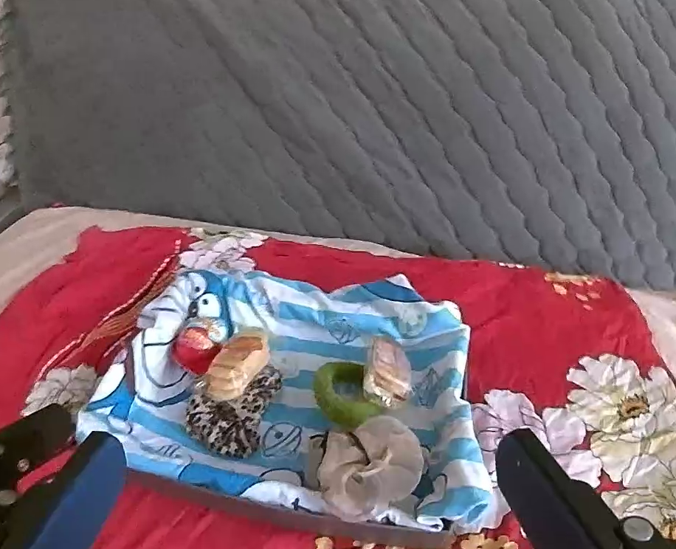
The segment joining the wrapped pastry seen at (238, 364) and pixel (550, 342) has a length of 0.322 m.
The segment joining the flat grey board seen at (288, 517) and the red egg-shaped toy seen at (194, 352) has a length of 0.184 m.
The segment joining the beige scrunchie seen at (370, 463) and pixel (161, 77) has a length of 0.611 m.
The segment joining the blue striped cartoon cloth seen at (413, 325) and the large grey quilted headboard cover seen at (429, 82) has a length of 0.342 m.
The segment joining the leopard scrunchie seen at (229, 421) and pixel (317, 99) has a length of 0.444 m.
The segment joining pixel (44, 187) and pixel (232, 281) has a length of 0.553 m.
